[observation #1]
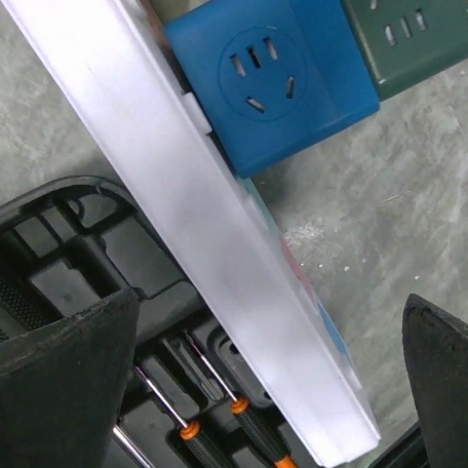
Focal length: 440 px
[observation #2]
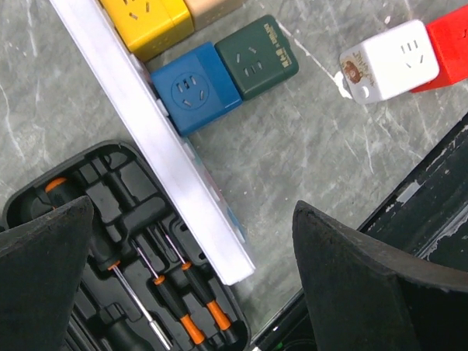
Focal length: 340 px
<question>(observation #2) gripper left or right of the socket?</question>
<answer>Left.</answer>
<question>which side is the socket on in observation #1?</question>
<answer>Right.</answer>
